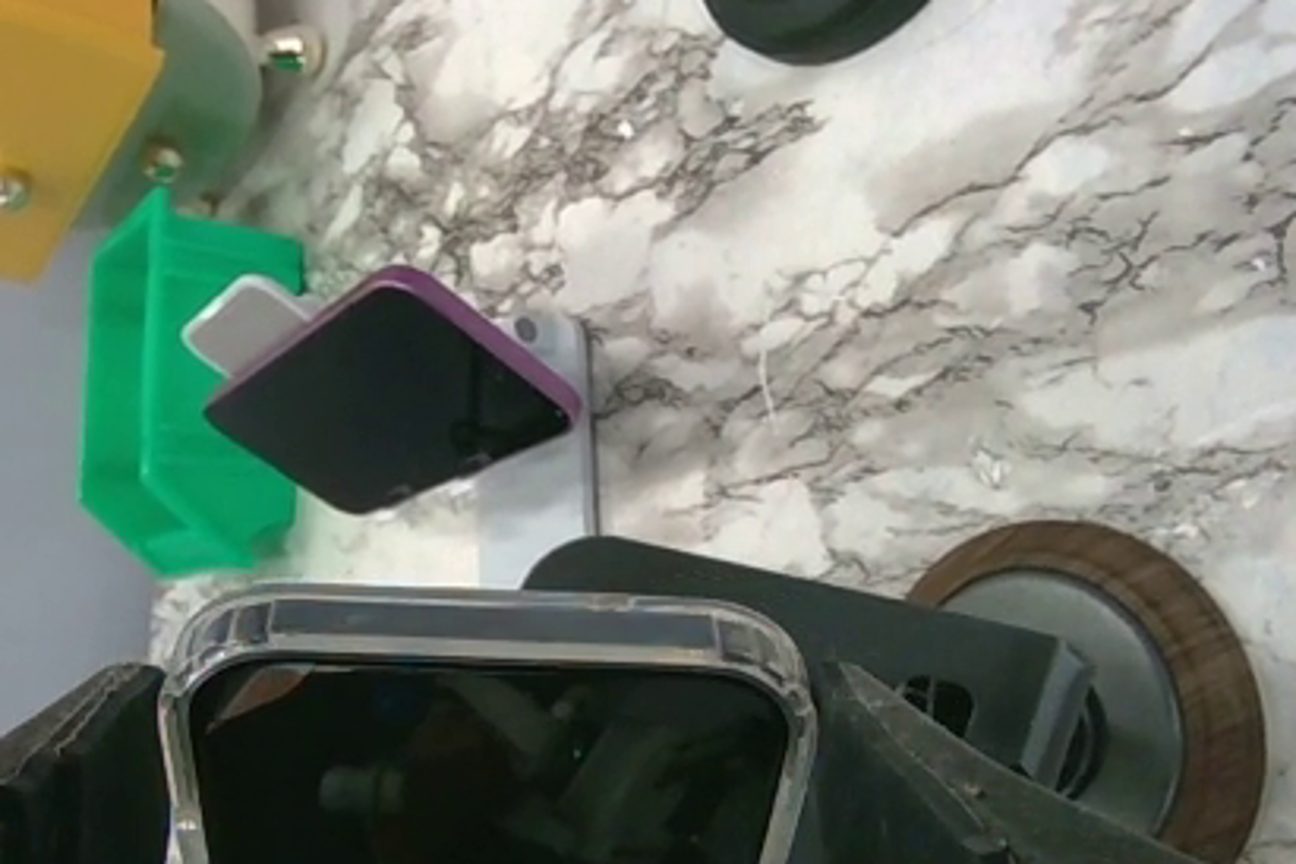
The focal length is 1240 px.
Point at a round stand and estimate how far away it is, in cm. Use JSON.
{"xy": [1171, 736], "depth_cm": 24.7}
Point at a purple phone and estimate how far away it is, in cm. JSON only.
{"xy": [398, 395], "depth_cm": 37.2}
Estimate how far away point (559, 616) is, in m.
0.140
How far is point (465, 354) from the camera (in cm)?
33.9
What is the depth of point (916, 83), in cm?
32.4
